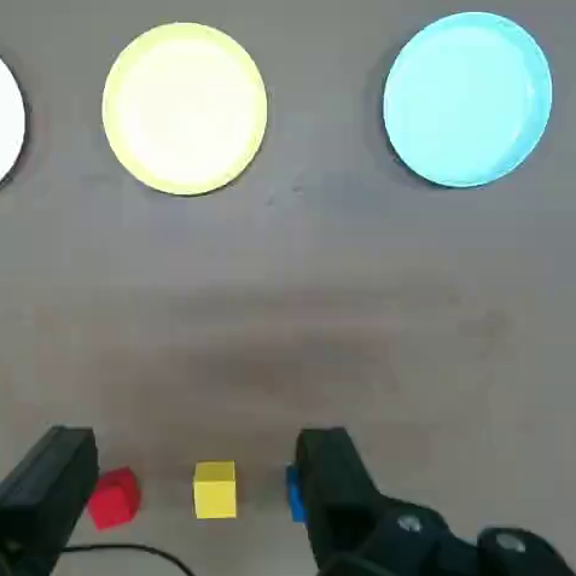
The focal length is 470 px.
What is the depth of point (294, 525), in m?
0.619
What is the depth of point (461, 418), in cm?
59.3
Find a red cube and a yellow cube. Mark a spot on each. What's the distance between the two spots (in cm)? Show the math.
Red cube: at (115, 496), depth ≈ 55.6 cm
Yellow cube: at (215, 489), depth ≈ 55.6 cm
Offset in the image plane ≈ 12.0 cm
Depth offset = 55.6 - 55.6 = 0.0 cm
Total distance = √(offset in the image plane² + depth offset²) = √(12.0² + 0.0²) = 12.0 cm
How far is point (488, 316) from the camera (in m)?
0.571
